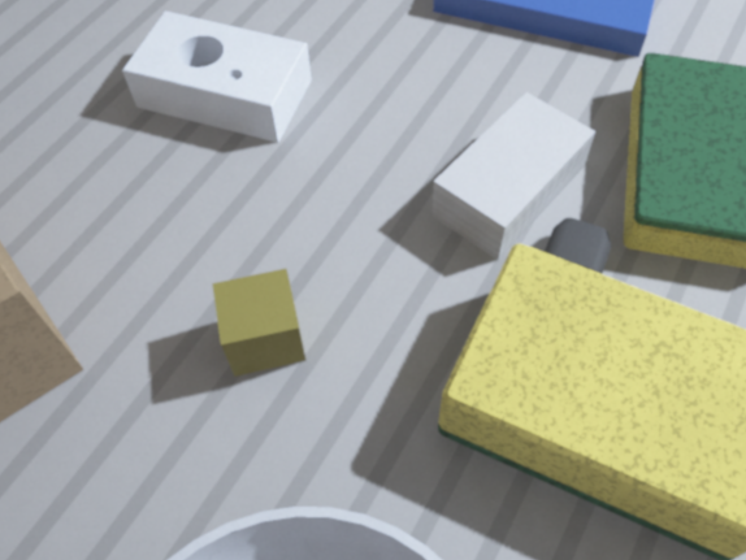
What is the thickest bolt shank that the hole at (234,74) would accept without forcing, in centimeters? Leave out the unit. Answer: 0.7
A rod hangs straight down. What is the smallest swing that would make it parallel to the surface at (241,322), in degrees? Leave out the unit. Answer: 90
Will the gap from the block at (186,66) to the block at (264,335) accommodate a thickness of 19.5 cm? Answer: No.
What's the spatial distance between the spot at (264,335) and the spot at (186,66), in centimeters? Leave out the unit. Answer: 15.1
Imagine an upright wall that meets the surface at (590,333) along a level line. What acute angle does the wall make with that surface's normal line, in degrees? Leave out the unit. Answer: 0
